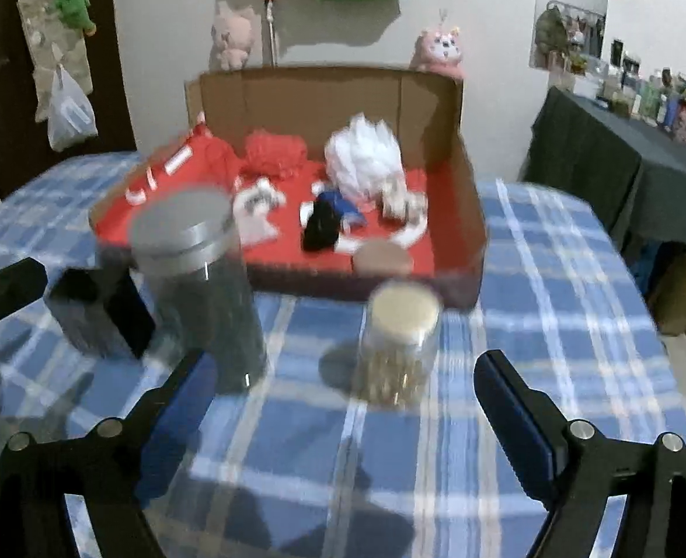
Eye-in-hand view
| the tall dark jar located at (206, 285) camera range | 166mm |
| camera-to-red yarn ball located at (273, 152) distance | 418mm |
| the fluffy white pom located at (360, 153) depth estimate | 385mm |
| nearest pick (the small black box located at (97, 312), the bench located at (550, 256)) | The small black box |
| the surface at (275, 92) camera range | 426mm |
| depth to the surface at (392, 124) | 432mm |
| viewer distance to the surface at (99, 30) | 1015mm |
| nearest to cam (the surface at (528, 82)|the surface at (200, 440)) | The surface at (200, 440) |
